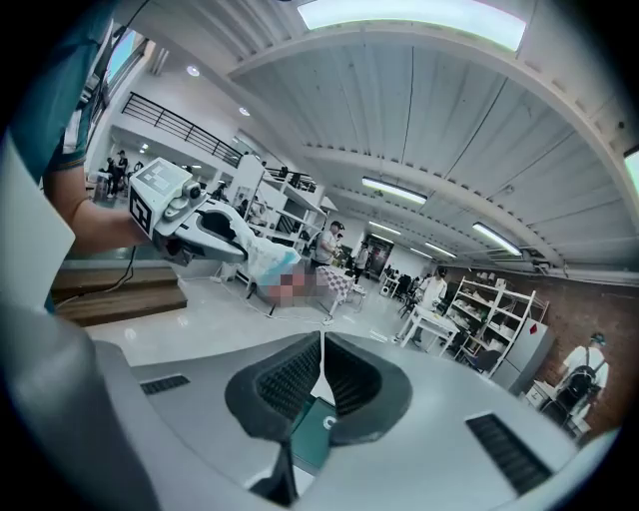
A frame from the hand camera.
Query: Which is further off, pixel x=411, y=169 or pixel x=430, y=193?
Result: Pixel x=430, y=193.
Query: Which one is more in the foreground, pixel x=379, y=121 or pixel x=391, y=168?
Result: Pixel x=379, y=121.
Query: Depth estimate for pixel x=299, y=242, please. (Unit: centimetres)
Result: 444 centimeters.
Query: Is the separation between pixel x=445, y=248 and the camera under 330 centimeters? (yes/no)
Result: No.
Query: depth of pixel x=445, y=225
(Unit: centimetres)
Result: 472 centimeters.
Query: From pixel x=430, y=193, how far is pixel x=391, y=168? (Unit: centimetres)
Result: 141 centimeters.
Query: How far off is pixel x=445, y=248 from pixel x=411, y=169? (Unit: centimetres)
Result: 507 centimeters.
